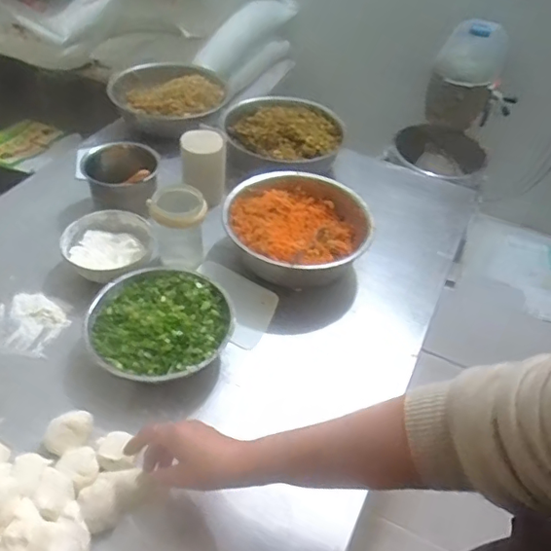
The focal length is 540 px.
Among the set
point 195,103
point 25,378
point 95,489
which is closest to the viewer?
point 95,489

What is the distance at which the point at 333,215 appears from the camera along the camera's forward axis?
96.8 centimetres

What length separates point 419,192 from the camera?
1118 mm

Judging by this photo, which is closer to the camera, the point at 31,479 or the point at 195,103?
the point at 31,479

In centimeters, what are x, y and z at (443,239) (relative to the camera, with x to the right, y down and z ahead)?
(31.7, -6.7, 101.7)

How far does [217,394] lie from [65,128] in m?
2.011

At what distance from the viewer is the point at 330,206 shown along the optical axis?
3.190ft

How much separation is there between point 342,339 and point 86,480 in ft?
1.374

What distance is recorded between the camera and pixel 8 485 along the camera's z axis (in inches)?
23.06

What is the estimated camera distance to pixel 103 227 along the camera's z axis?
0.894 metres

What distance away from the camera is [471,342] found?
5.882 ft

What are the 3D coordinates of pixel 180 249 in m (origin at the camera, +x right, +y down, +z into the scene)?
(-0.157, -0.043, 0.891)

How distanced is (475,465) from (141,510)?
15.07 inches

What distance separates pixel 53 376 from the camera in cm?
72.8

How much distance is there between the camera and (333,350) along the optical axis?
83.5 cm

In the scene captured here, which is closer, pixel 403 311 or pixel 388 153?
pixel 403 311

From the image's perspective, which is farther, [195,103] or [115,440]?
[195,103]

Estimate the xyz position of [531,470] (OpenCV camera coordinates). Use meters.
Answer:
(0.167, 0.127, 0.353)

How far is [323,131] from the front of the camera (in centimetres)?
109.8

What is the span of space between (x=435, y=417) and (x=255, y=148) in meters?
0.758

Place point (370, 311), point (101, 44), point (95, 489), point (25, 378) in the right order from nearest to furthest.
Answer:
point (95, 489), point (25, 378), point (370, 311), point (101, 44)

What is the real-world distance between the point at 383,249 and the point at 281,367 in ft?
1.027

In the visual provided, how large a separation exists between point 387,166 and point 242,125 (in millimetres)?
322
